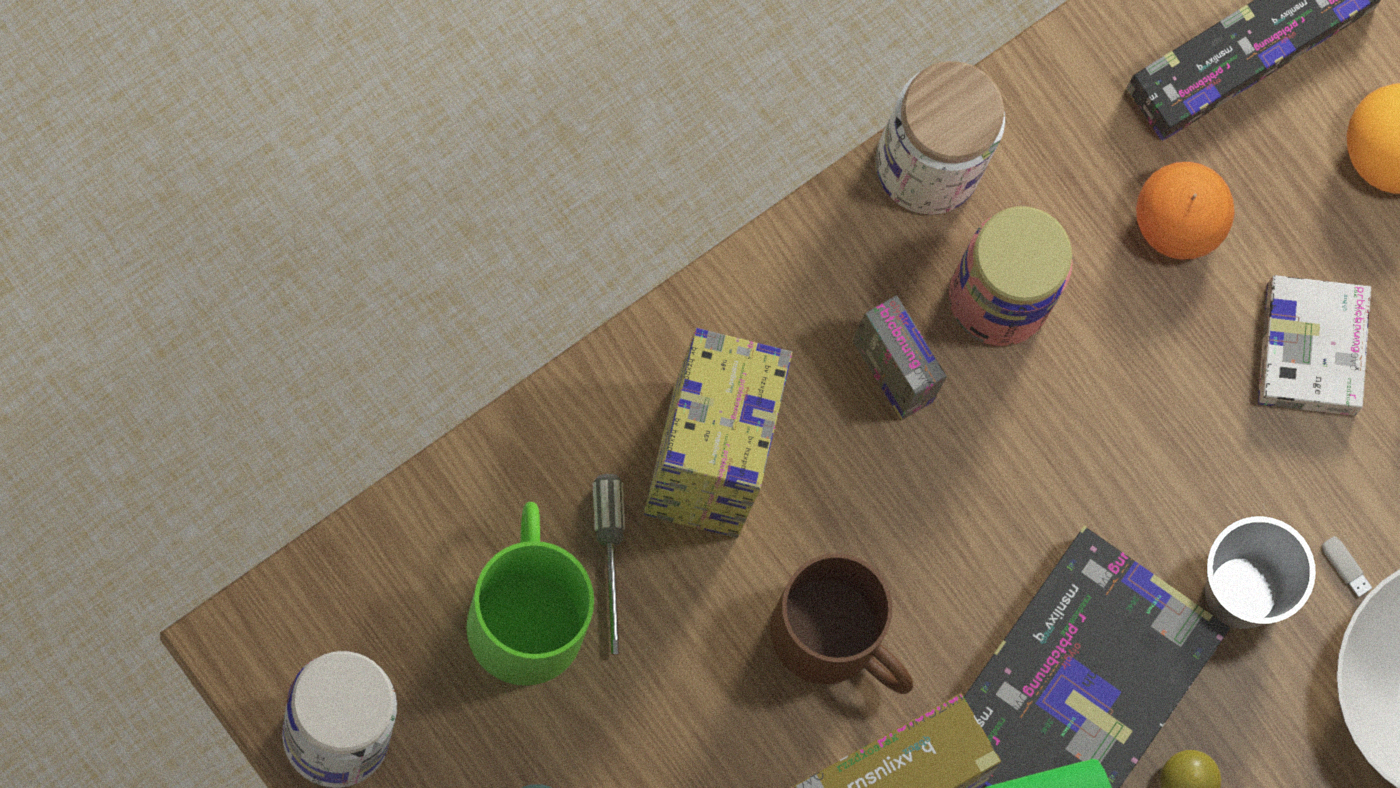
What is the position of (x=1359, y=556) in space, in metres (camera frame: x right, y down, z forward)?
(0.470, 0.116, 4.489)

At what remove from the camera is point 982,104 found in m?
4.393

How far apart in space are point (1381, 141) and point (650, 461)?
570 mm

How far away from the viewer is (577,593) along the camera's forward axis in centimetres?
439.0

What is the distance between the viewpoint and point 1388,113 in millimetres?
4495

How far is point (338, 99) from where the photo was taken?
540.4 centimetres

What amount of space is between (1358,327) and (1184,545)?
20.1cm

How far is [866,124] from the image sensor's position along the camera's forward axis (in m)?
5.442

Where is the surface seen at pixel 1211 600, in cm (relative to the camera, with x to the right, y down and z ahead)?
(36.0, 14.5, 443.3)

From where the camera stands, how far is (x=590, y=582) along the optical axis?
4333 millimetres

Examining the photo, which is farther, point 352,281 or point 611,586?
point 352,281

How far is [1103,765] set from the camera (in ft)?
14.404

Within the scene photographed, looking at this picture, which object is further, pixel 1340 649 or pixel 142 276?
pixel 142 276

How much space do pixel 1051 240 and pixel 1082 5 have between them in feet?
0.819

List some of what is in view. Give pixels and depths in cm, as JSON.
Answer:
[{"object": "screwdriver", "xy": [610, 537], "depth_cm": 442.1}]

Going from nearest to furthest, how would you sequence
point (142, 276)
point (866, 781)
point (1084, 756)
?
point (866, 781), point (1084, 756), point (142, 276)

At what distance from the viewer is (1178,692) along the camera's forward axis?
173.53 inches

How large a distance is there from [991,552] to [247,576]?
527 mm
